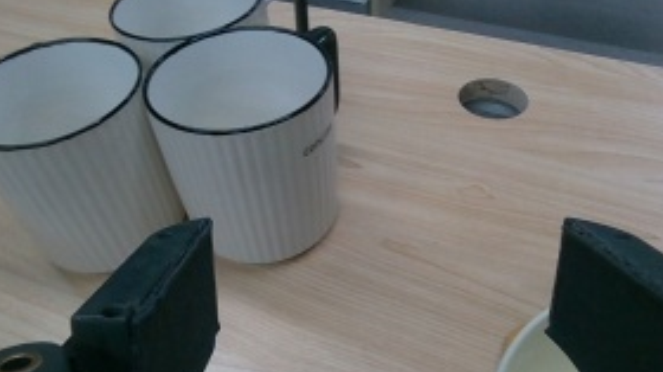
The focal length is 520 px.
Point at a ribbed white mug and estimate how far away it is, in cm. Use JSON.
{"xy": [46, 112], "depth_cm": 27.3}
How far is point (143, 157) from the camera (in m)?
0.245
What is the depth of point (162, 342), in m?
0.062
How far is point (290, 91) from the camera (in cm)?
26.9
